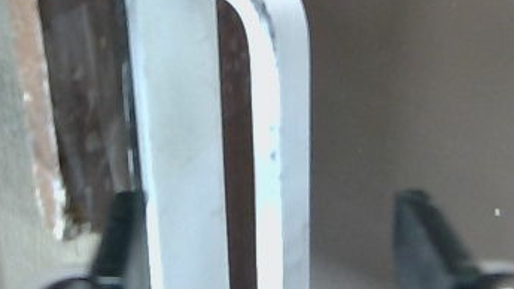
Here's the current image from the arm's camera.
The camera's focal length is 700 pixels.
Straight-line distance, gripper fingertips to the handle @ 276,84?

3.4 centimetres

